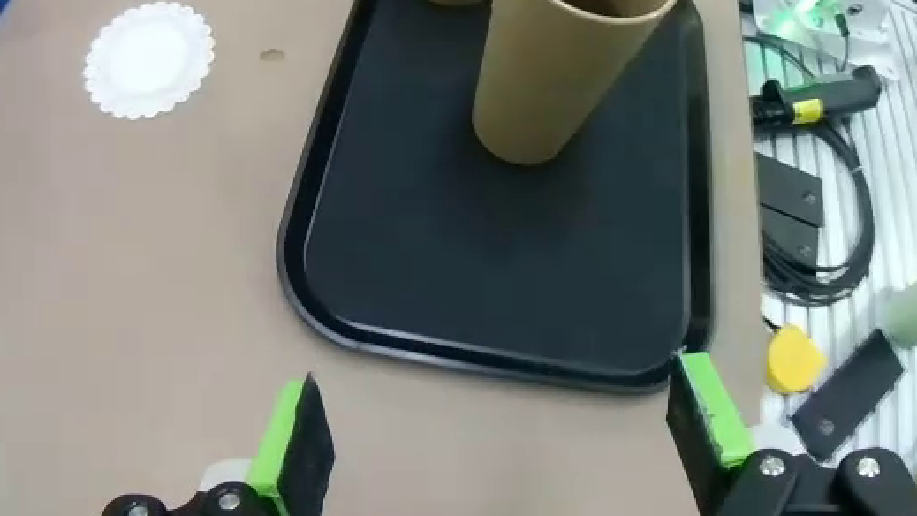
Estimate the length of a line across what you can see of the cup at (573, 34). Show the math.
Physical size ≈ 7.4 cm
Opposite edges: (491, 19), (640, 46)
Size in pixels = √((640 - 491)² + (46 - 19)²) = 151 px
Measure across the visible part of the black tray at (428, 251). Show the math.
Physical size ≈ 25.9 cm
Opposite edges: (316, 117), (706, 222)
Size in pixels = √((706 - 316)² + (222 - 117)²) = 404 px
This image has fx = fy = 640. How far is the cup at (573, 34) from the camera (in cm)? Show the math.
Depth = focal length × physical size / size in pixels = 640 × 7.4 / 151 = 31.4 cm
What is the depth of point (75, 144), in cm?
34.6
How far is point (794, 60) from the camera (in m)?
0.732
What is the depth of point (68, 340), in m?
0.293
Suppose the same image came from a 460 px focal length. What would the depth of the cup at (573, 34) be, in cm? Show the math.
Depth = focal length × physical size / size in pixels = 460 × 7.4 / 151 = 22.5 cm
